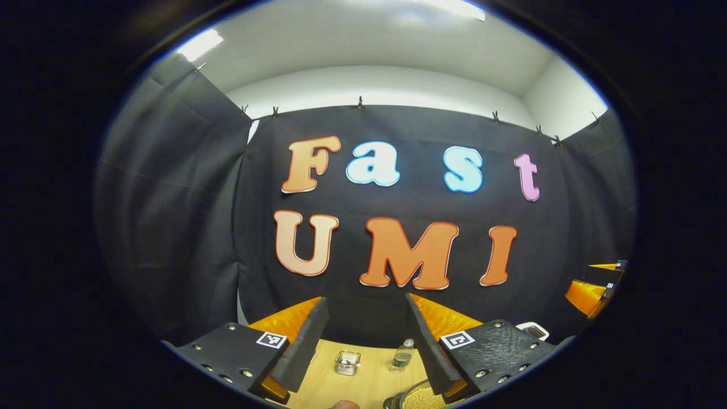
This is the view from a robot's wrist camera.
Q: Work out how far point (321, 167) is from the camera's viewpoint.
A: Point (321, 167) is at a depth of 73.6 cm.
Q: Tell me the distance from the camera to point (472, 297).
A: In camera coordinates, point (472, 297) has a depth of 53.5 cm.
Q: what's the real distance point (366, 285) to point (396, 291)
A: The actual distance between point (366, 285) and point (396, 291) is close to 11.9 cm.
Q: Depth estimate for point (347, 205), please.
A: The estimated depth of point (347, 205) from the camera is 68.6 cm.
Q: distance camera point (461, 223)
A: The distance between the lens and point (461, 223) is 59.0 cm.
Q: Judging from the image, how far is point (347, 205) from point (461, 223)?
A: Point (461, 223) lies at a distance from point (347, 205) of about 43.5 cm.
